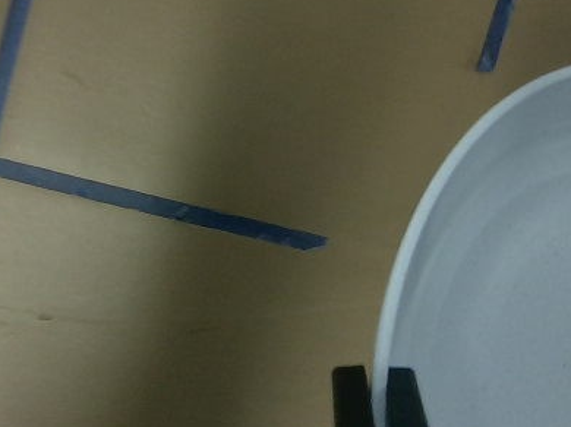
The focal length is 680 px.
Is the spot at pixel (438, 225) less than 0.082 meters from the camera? Nope
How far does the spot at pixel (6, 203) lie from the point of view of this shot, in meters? 0.366 meters
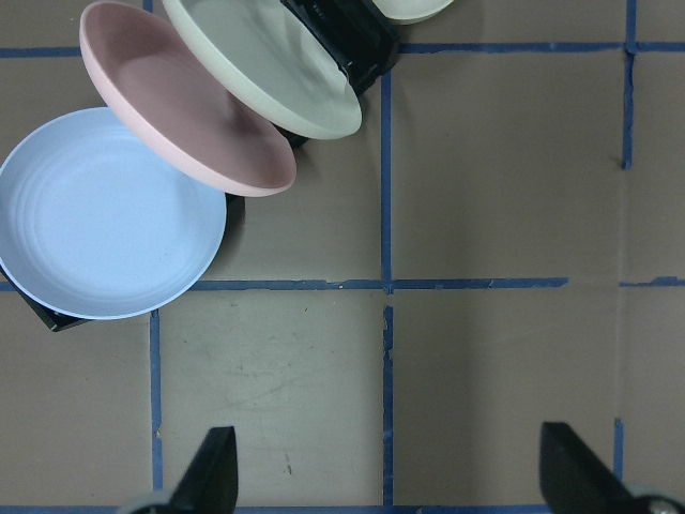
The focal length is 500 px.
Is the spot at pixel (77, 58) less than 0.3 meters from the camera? Nope
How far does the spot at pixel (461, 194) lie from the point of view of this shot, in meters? 0.510 meters
